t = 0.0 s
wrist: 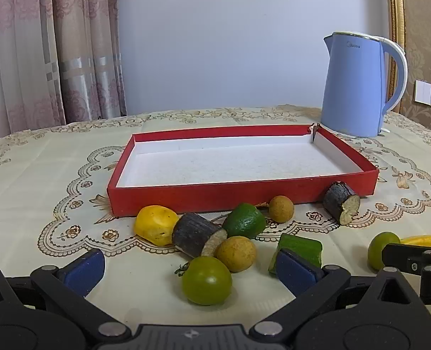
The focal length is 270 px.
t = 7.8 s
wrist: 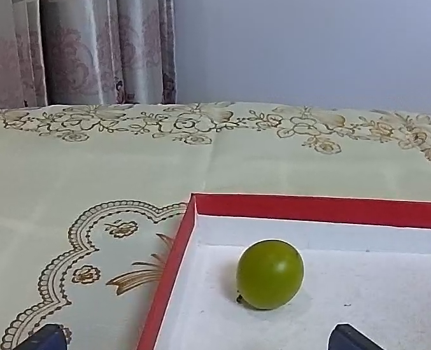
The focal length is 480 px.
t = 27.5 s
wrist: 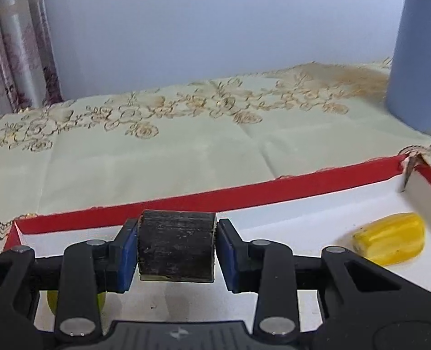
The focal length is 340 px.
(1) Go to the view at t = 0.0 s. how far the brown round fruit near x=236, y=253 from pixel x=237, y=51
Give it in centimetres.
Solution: 111.0
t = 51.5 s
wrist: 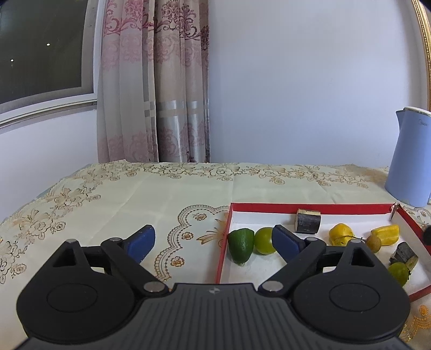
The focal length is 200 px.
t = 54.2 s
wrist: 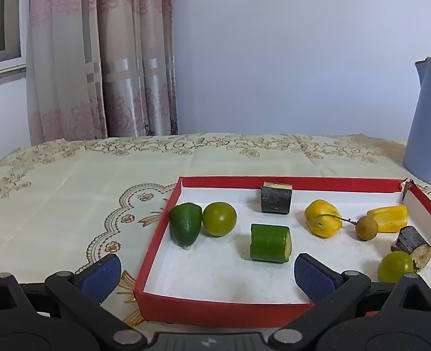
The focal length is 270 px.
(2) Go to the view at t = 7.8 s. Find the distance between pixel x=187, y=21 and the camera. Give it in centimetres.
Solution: 121.5
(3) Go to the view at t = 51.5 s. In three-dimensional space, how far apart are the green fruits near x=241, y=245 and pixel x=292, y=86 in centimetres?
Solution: 98.9
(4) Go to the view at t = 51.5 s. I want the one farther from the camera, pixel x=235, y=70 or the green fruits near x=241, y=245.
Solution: pixel x=235, y=70
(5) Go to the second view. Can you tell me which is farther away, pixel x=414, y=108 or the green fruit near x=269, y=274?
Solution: pixel x=414, y=108
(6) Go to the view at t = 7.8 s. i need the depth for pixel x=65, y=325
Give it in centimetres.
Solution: 22.9
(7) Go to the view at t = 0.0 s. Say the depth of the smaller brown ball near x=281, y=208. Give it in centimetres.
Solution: 25.3
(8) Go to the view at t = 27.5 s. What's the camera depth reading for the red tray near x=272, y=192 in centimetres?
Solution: 23.7
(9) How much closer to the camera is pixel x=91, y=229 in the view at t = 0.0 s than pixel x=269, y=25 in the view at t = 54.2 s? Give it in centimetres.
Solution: 73.7
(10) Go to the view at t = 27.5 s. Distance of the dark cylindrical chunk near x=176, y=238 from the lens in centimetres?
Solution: 13.7
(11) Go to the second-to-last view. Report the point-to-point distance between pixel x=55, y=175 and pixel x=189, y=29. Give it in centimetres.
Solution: 93.2
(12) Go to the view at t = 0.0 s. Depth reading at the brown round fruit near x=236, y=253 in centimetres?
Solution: 19.5
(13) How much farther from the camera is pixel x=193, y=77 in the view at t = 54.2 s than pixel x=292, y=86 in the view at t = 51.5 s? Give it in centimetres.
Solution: 28.4
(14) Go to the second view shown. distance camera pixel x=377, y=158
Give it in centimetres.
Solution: 41.6
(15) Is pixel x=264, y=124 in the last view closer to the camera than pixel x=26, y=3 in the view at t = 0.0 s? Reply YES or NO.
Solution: NO.
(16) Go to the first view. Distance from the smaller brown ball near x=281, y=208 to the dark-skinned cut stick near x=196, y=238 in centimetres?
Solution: 9.6
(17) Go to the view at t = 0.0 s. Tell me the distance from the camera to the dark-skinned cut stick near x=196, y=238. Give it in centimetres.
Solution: 20.1
